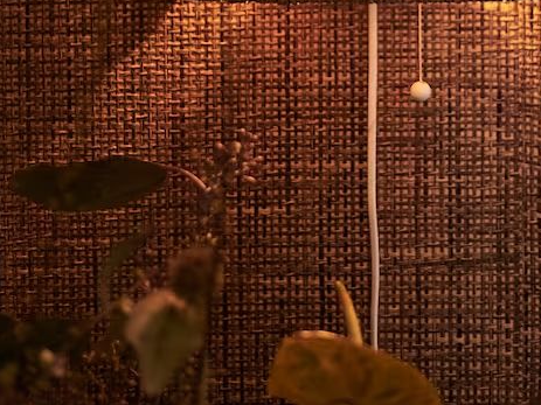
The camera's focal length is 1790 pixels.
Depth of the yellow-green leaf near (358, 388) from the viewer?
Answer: Somewhere near 0.98 m.
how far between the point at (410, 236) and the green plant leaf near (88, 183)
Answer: I'd say 0.40 m.
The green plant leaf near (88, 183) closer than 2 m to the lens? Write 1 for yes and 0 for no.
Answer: 1
